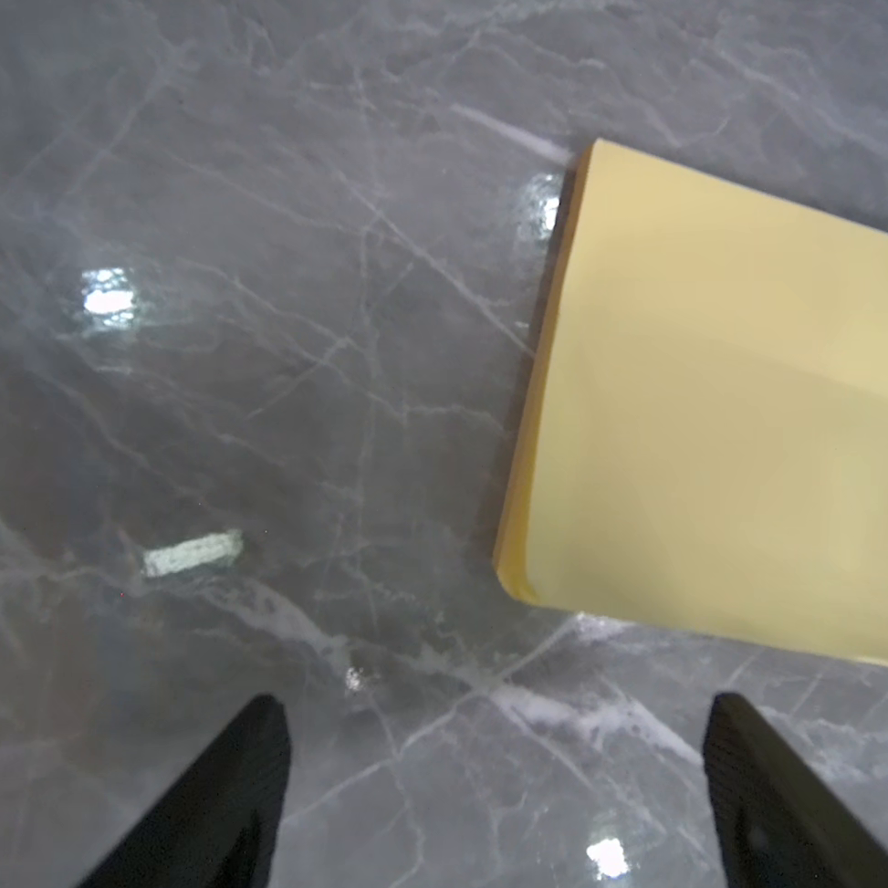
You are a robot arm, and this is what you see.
From the lens, the curled yellow page near (767, 479) is about 11.6 centimetres away.
The gripper's vertical error to the curled yellow page near (767, 479), expressed in its own frame, is 2.0 centimetres up.
In the photo, the curled yellow page near (767, 479) is found to the right of the gripper.
